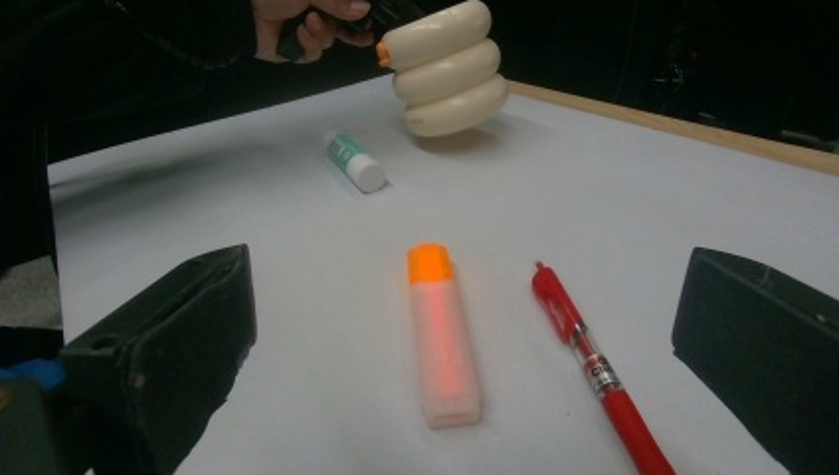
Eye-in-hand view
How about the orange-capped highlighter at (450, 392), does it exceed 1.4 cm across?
Yes
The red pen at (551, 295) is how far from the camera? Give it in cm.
23.4 cm
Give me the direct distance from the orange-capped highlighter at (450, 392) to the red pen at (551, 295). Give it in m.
0.085 m
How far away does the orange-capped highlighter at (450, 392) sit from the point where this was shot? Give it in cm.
18.3 cm
